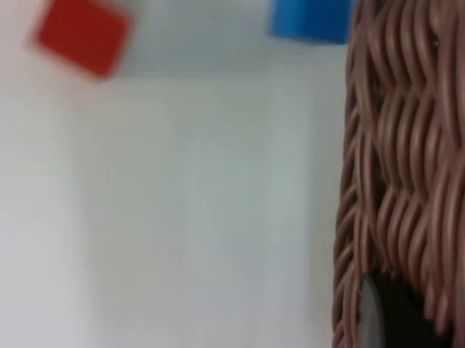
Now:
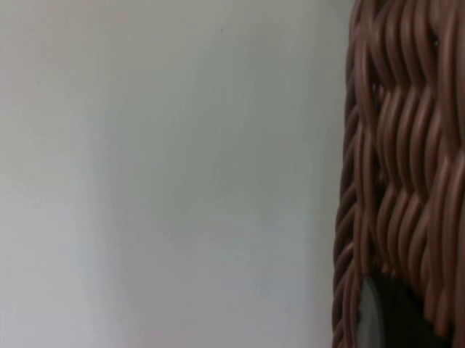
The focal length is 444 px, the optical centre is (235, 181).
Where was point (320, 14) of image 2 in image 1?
[164, 106]
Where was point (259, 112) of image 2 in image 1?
[127, 226]
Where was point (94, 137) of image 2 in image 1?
out of view
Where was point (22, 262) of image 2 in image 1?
out of view
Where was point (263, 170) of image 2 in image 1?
[152, 277]
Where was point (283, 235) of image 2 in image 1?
[197, 327]
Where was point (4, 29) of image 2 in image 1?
out of view
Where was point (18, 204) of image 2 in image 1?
out of view
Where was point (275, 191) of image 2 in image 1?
[173, 292]
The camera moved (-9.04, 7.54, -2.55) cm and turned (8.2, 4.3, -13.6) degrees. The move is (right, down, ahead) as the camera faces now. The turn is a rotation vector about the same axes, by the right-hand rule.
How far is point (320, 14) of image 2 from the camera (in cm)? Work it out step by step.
In image 1: (164, 106)
Lens distortion: small
Without the rotation = (164, 106) rotated by (-8.2, -4.3, 13.6) degrees = (143, 151)
Shift in x = 143 - 320 = -177 px
Pixels from centre = 143 - 235 = -92 px
Depth = (focal length × move right - pixels from centre × move ahead) / shift = (444 × (-9.04) - (-92) × (-2.55)) / (-177) = (-4013.76 - 234.6) / (-177) = -4248.36 / (-177) = 24.0 cm
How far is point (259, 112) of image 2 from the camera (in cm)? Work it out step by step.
In image 1: (127, 226)
Lens distortion: small
Without the rotation = (127, 226) rotated by (-8.2, -4.3, 13.6) degrees = (73, 261)
Shift in x = 73 - 259 = -186 px
Pixels from centre = 73 - 235 = -162 px
Depth = (focal length × move right - pixels from centre × move ahead) / shift = (444 × (-9.04) - (-162) × (-2.55)) / (-186) = (-4013.76 - 413.1) / (-186) = -4426.86 / (-186) = 23.8 cm
